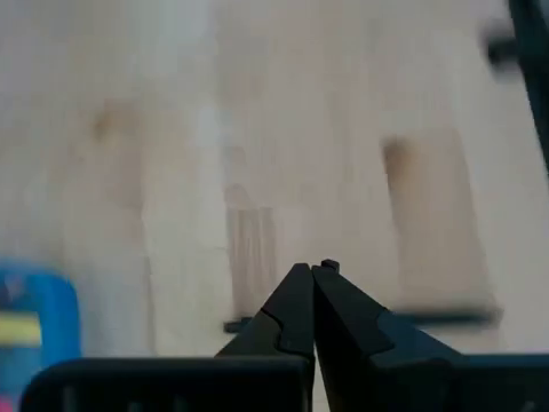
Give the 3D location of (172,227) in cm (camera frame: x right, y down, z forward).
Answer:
(-6.0, 1.2, 21.5)

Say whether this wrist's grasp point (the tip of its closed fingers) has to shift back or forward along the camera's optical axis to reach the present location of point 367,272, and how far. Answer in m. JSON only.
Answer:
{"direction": "forward", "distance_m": 0.099}

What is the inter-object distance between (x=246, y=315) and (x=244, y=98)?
13.0cm

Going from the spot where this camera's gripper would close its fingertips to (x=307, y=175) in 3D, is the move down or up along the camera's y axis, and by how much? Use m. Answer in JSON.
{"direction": "up", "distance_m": 0.038}

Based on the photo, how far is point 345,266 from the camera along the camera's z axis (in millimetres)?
209

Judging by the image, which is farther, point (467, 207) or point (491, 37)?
point (491, 37)

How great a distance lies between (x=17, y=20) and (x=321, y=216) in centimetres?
24.0

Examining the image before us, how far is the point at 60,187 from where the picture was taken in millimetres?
220

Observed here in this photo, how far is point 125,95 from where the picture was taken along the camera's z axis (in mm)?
233

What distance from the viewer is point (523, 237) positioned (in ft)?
0.694

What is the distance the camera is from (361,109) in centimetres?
23.0

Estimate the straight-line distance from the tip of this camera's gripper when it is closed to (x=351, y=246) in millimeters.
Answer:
108

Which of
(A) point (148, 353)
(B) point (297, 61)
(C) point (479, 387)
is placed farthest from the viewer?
(B) point (297, 61)

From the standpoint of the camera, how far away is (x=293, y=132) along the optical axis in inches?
8.92

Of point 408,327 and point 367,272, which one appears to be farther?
point 367,272

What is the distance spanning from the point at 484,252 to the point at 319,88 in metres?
0.137

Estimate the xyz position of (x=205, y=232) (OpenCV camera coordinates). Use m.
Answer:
(-0.040, 0.016, 0.214)

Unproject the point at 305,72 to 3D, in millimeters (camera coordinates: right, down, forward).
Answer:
(20, -84, 235)

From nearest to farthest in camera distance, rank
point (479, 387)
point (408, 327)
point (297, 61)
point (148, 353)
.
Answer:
point (479, 387)
point (408, 327)
point (148, 353)
point (297, 61)

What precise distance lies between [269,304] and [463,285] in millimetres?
168

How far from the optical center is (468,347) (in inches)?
7.84

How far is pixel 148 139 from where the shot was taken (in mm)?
227

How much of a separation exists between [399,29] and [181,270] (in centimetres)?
20.5

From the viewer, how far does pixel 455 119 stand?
0.747ft

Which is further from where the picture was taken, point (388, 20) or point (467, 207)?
point (388, 20)

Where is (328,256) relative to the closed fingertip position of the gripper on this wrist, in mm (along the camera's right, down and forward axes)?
(21, 8, 101)

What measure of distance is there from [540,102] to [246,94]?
18.2 centimetres
